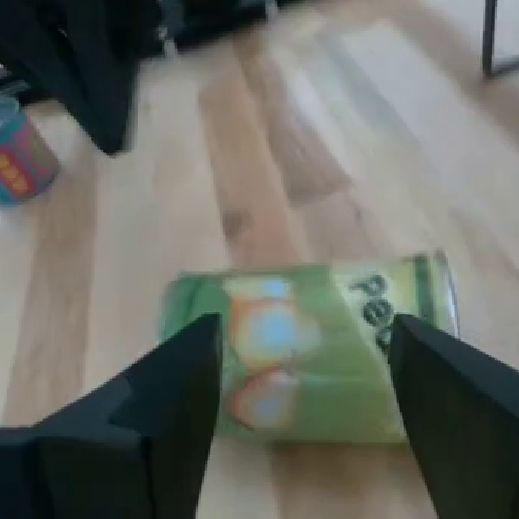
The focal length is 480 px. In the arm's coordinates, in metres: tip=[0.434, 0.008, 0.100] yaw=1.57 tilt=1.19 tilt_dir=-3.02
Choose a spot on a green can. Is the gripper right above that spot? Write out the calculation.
Green can: pixel (308, 313)
Going straight down, the gripper lands at: (372, 499)
Offset right in the image ≈ -0.008 m
Offset up in the image ≈ 0.042 m
Image right, in the arm's axes = (cos(yaw), sin(yaw)) = (cos(1.57), sin(1.57)) = (0.001, 1.000)
Image up, in the arm's axes = (-sin(yaw), cos(yaw)) = (-1.000, 0.001)
Move = offset right · image right + offset up · image up = -0.008 · (0.001, 1.000) + 0.042 · (-1.000, 0.001) = (-0.042, -0.008) m
New position = tip + move = (0.434, 0.008) + (-0.042, -0.008) = (0.392, 0.000) m
Distance to move = √((-0.042)² + (-0.008)²) = 0.043 m
Lined up (within 0.02 m)? 0.043 ≥ 0.02, so no
